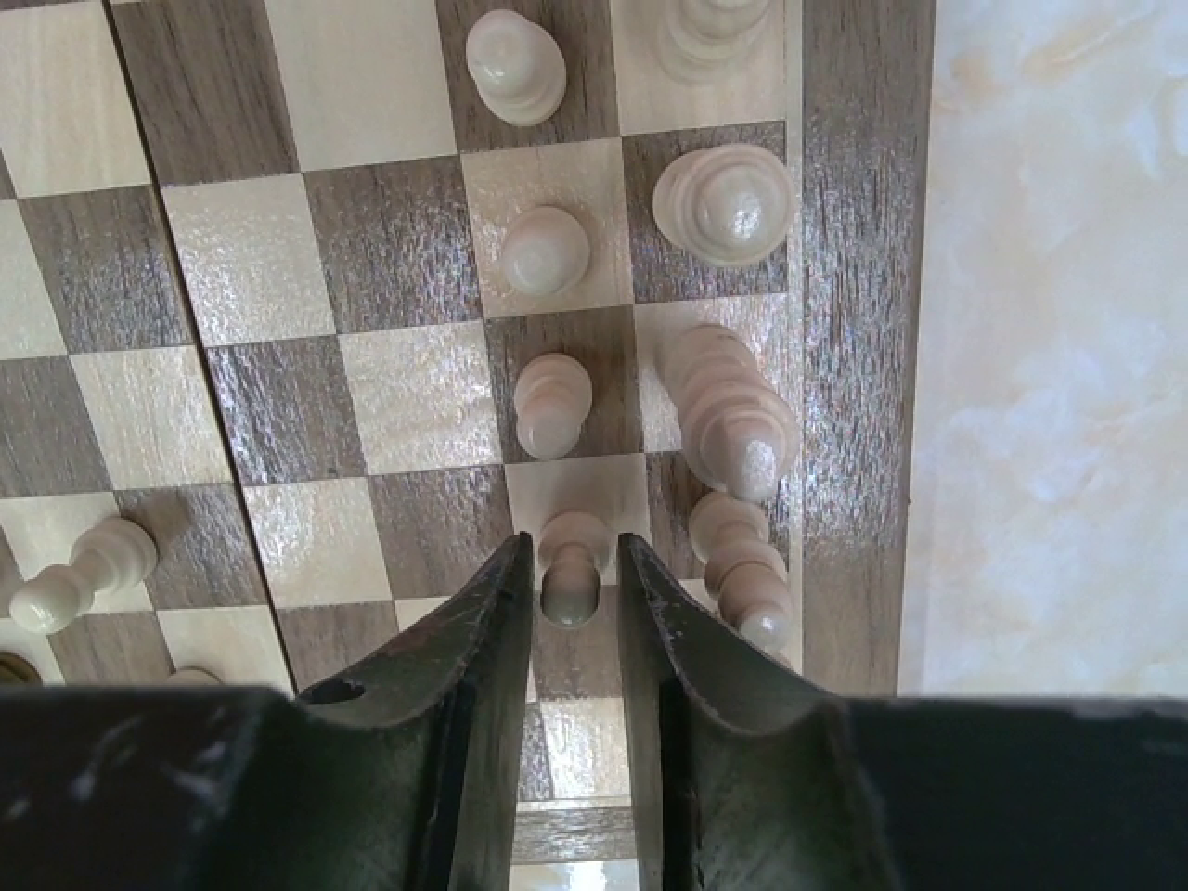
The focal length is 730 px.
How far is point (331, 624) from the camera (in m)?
0.17
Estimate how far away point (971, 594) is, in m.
0.19
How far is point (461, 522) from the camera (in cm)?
15.9
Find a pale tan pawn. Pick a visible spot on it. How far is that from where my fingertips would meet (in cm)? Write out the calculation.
Where the fingertips would meet: at (575, 550), depth ≈ 14.9 cm
Pale tan pawn: at (728, 528), depth ≈ 14.2 cm
Forward = object depth - fingertip depth = 14.2 - 14.9 = -0.7 cm
Right of the fingertips ≈ 3.0 cm
Down from the fingertips ≈ -0.5 cm
Total distance = √(forward² + right² + down²) = √((-0.7)² + 3.0² + (-0.5)²) = 3.1 cm
